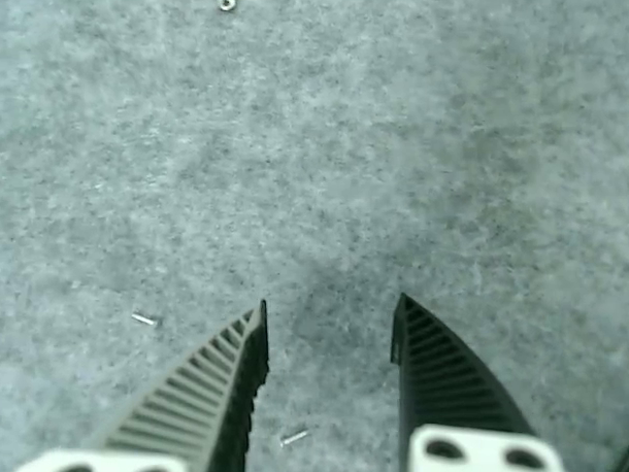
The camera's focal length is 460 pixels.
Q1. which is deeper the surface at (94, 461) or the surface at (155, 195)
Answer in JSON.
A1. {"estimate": "surface at (155, 195)"}

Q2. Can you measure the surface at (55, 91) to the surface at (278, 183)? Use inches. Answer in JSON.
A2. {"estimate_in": 3.1}

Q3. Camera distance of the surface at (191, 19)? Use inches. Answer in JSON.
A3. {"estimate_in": 6.2}

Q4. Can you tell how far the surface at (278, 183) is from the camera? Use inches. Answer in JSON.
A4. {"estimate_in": 6.1}

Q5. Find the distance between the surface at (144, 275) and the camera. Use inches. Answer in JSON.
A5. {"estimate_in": 5.9}

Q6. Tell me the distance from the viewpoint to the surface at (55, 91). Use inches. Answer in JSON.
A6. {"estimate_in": 6.0}

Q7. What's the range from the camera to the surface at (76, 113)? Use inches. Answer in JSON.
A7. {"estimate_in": 6.0}

